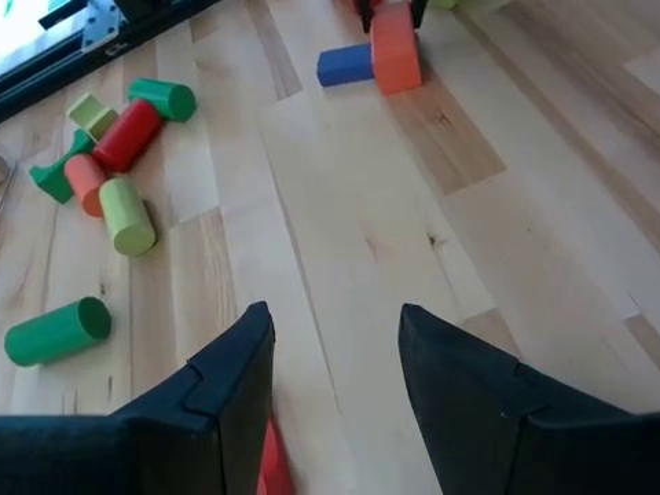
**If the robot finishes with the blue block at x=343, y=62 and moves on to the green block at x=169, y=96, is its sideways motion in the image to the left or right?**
left

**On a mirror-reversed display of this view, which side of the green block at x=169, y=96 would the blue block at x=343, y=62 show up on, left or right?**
left

